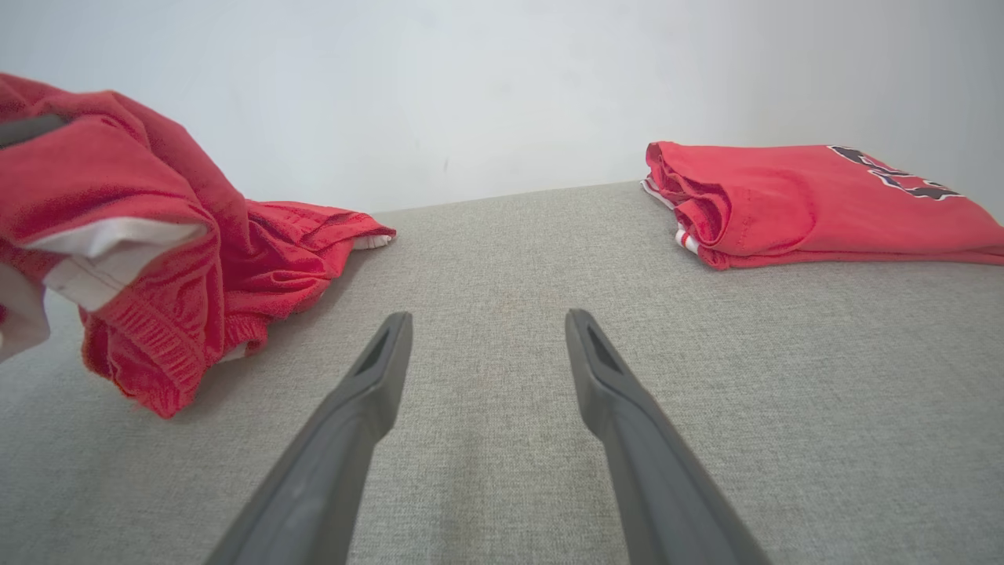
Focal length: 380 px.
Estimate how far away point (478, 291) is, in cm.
25.2
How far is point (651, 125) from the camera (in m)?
0.502
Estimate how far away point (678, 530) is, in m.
0.057
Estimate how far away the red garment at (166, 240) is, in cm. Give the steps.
Actual size ≈ 12.3 cm
Endpoints: (117, 384), (199, 147)
Size in pixels = sqrt((199 - 117)^2 + (384 - 147)^2) = 251 px
Depth = focal length * actual size / size in pixels = 380 * 12.3 / 251 = 18.6 cm
